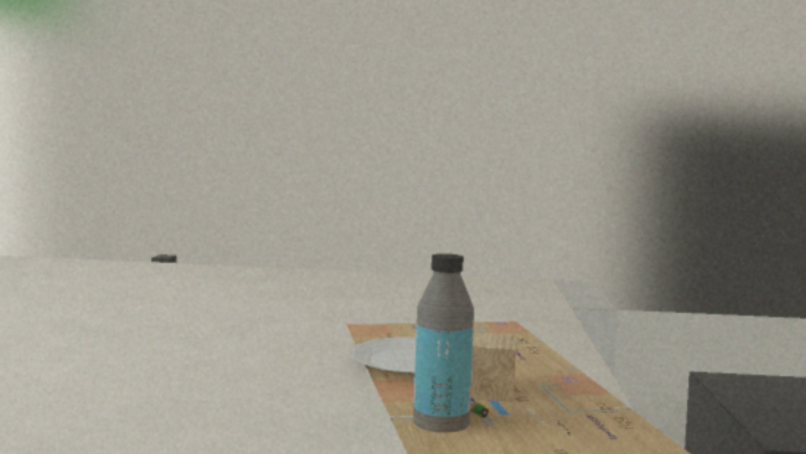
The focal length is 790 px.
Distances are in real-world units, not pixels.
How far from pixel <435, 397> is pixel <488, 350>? 0.107 m
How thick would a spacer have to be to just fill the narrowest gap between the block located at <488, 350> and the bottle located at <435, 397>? 0.044 m
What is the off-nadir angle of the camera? 82°
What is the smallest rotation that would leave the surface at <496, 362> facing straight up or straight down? 90°
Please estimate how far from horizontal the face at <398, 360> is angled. 1°
